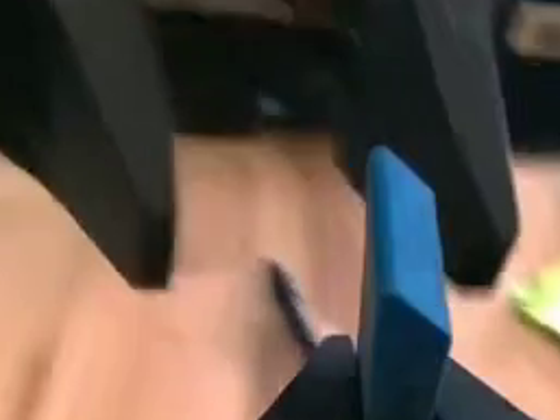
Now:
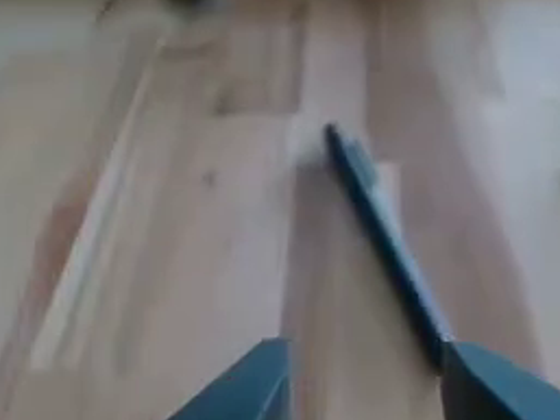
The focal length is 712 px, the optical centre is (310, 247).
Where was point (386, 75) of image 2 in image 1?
[327, 240]
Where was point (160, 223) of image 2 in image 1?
[127, 377]
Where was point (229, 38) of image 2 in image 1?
[184, 197]
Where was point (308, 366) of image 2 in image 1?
out of view
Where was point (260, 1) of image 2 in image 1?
[210, 162]
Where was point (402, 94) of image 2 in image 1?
[341, 259]
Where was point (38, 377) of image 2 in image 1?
out of view
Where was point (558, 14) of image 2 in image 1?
hidden
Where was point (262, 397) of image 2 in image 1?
on the gripper
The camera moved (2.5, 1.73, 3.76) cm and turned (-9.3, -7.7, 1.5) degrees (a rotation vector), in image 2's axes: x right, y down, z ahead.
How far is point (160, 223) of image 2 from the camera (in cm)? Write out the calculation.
In image 1: (127, 377)
Lens distortion: small
With the camera's turn undone = (127, 377) rotated by (9.3, 7.7, -1.5) degrees = (230, 261)
Shift in x = 230 − 160 = 70 px
Pixels from centre = 230 − 310 = -80 px
Depth = (focal length × move right − pixels from centre × move ahead) ÷ shift = (712 × 2.5 − (-80) × 3.76) ÷ 70 = (1780 − (-300.8)) ÷ 70 = 2080.8 ÷ 70 = 29.7 cm
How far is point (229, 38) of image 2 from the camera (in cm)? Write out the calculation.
In image 1: (184, 197)
Lens distortion: small
With the camera's turn undone = (184, 197) rotated by (9.3, 7.7, -1.5) degrees = (276, 82)
Shift in x = 276 − 229 = 47 px
Pixels from centre = 276 − 310 = -34 px
Depth = (focal length × move right − pixels from centre × move ahead) ÷ shift = (712 × 2.5 − (-34) × 3.76) ÷ 47 = (1780 − (-127.84)) ÷ 47 = 1907.84 ÷ 47 = 40.6 cm
